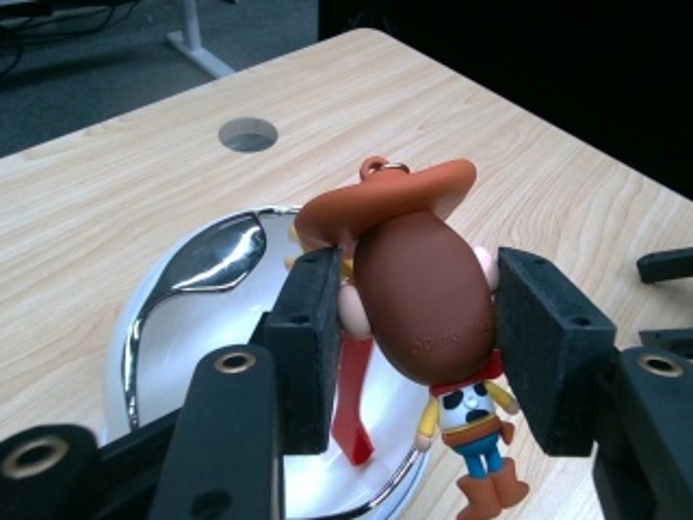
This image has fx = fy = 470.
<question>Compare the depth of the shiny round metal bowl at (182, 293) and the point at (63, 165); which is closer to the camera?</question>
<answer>The shiny round metal bowl at (182, 293) is in front.</answer>
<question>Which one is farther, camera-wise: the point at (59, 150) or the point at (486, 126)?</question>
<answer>It would be the point at (486, 126).</answer>
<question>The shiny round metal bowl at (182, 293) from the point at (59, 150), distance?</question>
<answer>Around 0.279 metres.</answer>
